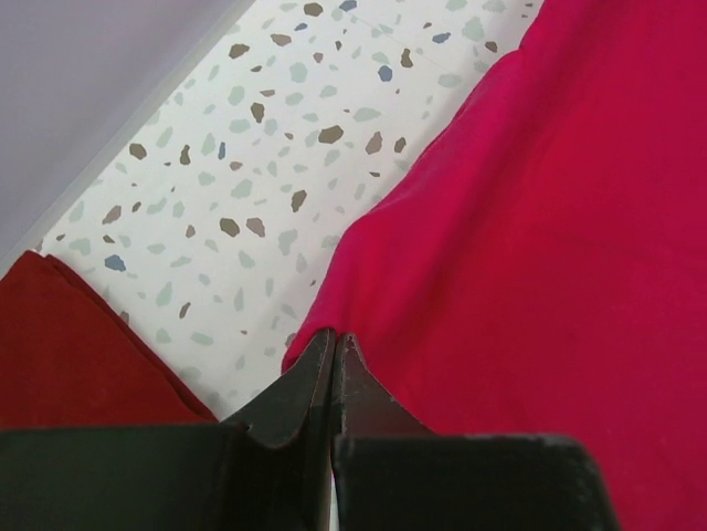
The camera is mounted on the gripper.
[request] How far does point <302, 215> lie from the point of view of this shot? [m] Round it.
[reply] 0.34m
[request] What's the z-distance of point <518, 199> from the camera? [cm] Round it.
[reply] 29cm
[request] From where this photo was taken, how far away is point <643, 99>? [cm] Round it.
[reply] 31cm
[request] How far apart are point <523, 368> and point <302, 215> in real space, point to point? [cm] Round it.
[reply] 20cm
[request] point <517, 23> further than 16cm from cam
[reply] yes
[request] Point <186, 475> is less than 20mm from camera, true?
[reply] no
